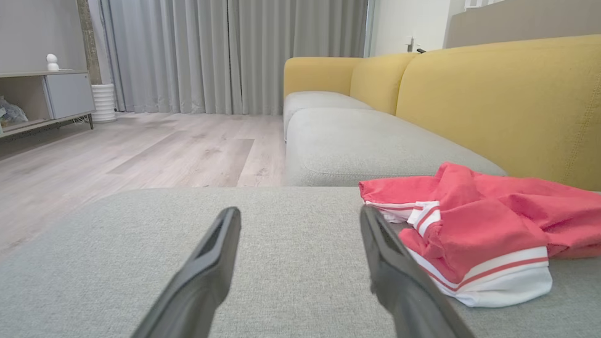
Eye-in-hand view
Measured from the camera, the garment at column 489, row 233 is 26 centimeters away.
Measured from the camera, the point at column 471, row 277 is 25 centimeters away.
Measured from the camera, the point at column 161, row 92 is 369 centimeters away.
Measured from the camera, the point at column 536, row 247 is 26 centimeters away.
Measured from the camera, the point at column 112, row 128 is 278 centimeters away.
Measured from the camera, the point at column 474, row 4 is 177 centimeters away.
